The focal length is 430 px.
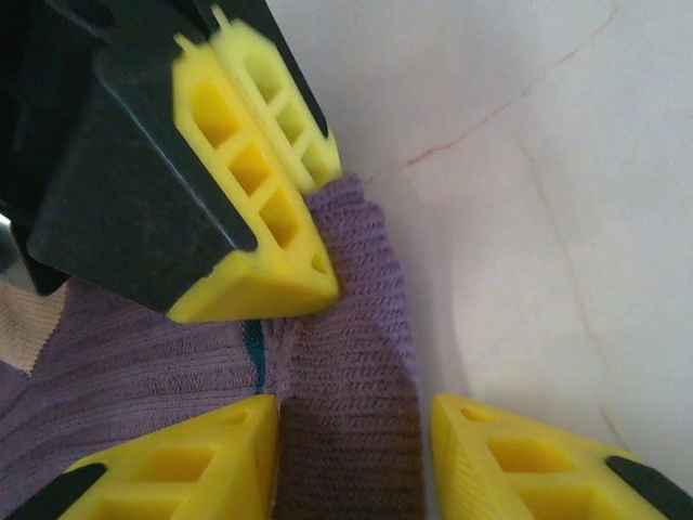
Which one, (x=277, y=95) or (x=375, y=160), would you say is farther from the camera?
(x=375, y=160)

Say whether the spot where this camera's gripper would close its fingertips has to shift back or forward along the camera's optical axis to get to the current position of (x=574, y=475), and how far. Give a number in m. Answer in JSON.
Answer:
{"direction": "back", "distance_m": 0.034}

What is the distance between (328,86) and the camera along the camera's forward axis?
14.4 centimetres

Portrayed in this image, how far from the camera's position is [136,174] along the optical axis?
0.218 feet

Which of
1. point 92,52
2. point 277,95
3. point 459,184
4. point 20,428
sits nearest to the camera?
point 92,52

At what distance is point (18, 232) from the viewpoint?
9.2 cm

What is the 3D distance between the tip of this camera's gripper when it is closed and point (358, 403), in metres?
0.003

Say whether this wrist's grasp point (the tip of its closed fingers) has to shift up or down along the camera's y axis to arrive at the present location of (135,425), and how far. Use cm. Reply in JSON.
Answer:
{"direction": "down", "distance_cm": 2.0}

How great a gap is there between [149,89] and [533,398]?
0.314 feet

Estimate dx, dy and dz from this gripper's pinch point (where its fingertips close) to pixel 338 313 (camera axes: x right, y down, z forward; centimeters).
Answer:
(-0.4, -2.2, 1.0)

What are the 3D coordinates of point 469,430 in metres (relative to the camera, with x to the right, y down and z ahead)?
(0.021, 0.029, 0.073)

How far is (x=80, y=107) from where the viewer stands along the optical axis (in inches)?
2.41

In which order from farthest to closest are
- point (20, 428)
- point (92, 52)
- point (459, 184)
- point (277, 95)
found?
point (20, 428)
point (459, 184)
point (277, 95)
point (92, 52)

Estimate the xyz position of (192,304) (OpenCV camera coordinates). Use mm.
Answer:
(-31, 9, 86)

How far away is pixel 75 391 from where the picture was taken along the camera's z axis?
15.7cm

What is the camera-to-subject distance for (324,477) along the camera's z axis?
96 millimetres

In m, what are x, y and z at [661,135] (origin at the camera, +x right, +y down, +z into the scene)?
(0.071, -0.028, 0.095)

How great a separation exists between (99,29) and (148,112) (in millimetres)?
13

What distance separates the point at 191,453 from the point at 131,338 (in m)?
0.09

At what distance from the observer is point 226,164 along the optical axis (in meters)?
0.07

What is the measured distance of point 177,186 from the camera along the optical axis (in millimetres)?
66

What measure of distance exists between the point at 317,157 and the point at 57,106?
5.4cm

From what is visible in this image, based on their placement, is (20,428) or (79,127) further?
(20,428)

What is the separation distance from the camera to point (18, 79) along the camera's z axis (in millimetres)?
66

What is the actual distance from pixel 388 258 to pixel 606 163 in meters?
0.06

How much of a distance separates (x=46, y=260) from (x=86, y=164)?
0.103ft

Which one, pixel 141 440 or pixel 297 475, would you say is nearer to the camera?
pixel 141 440
